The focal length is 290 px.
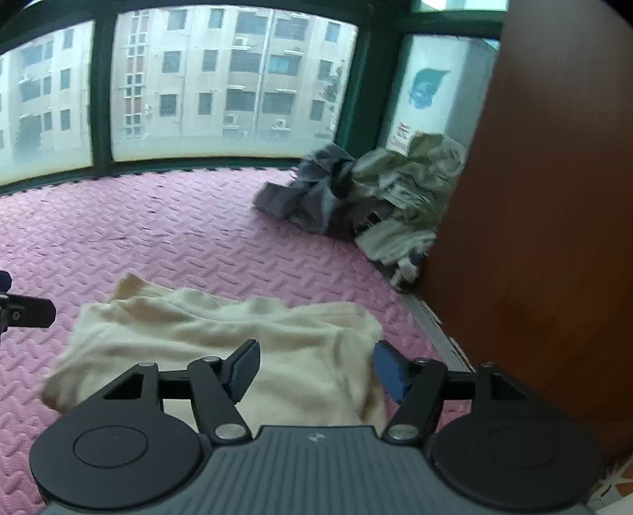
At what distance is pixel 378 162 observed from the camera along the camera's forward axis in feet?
1.393

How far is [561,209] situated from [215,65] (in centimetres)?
67.4

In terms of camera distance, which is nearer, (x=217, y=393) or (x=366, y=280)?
(x=217, y=393)

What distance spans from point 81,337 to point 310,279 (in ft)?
0.857

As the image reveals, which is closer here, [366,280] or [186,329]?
[186,329]

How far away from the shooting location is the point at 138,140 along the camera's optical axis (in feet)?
1.801

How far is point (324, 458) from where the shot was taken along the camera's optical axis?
4.9cm

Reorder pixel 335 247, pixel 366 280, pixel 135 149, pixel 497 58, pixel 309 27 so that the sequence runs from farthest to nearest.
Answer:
pixel 135 149 → pixel 309 27 → pixel 335 247 → pixel 366 280 → pixel 497 58

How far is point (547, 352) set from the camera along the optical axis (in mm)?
190

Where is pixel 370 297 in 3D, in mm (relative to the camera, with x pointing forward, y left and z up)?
(344, -64, -28)

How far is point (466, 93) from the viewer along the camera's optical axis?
639mm

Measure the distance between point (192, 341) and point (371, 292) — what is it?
0.214m

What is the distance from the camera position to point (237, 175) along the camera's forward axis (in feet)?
1.947

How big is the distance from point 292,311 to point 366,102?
0.576 meters

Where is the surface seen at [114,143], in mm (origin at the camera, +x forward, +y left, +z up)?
(527, 480, 309)

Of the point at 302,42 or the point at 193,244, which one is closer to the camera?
the point at 193,244

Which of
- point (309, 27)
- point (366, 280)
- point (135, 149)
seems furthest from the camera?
point (135, 149)

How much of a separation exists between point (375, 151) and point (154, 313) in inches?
15.27

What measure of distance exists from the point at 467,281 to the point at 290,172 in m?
0.486

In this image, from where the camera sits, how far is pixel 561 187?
0.167 meters

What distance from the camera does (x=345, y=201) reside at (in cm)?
40.9

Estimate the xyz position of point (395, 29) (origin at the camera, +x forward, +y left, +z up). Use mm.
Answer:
(491, -185, 569)

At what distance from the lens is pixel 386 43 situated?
0.517 metres
